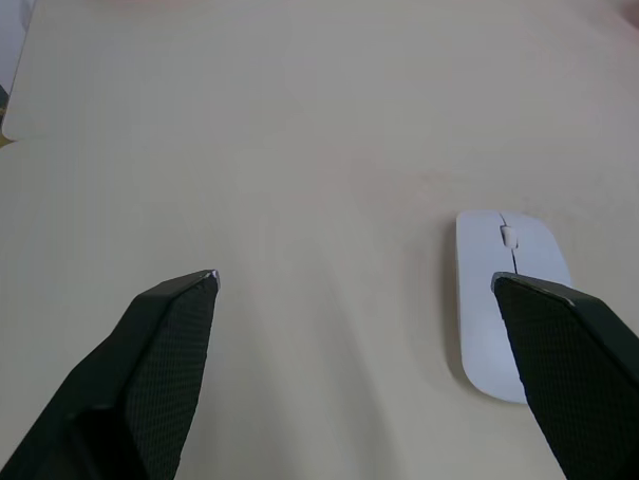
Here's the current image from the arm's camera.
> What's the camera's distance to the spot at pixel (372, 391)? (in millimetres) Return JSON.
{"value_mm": 190}
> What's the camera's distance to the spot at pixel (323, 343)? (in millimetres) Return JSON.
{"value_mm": 205}
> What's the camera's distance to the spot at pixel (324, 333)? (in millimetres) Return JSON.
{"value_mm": 208}
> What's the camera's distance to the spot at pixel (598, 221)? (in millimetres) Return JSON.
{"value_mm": 249}
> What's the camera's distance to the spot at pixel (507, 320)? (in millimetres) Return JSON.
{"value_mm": 96}
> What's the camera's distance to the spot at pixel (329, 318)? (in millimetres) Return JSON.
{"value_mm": 213}
